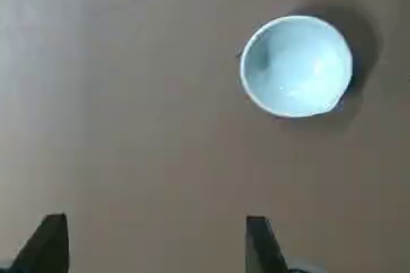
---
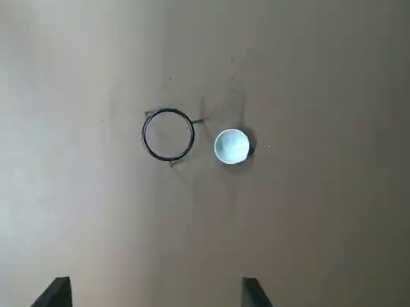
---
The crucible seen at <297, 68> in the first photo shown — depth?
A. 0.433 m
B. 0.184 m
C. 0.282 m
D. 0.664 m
C
